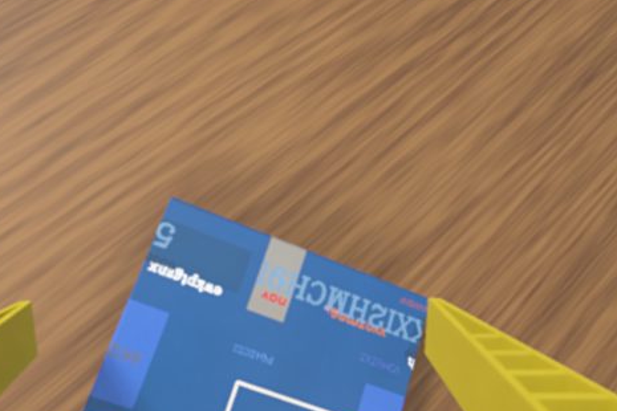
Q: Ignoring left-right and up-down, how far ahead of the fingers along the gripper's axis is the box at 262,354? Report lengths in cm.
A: about 2.4 centimetres
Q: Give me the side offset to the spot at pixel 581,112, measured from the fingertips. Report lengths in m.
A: right 0.163 metres
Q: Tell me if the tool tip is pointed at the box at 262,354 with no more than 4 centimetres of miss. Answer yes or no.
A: yes
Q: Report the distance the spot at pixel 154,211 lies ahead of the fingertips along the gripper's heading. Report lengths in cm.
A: about 5.4 centimetres
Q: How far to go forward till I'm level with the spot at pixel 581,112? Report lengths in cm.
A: about 11.7 centimetres
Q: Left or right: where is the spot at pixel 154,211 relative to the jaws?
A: left
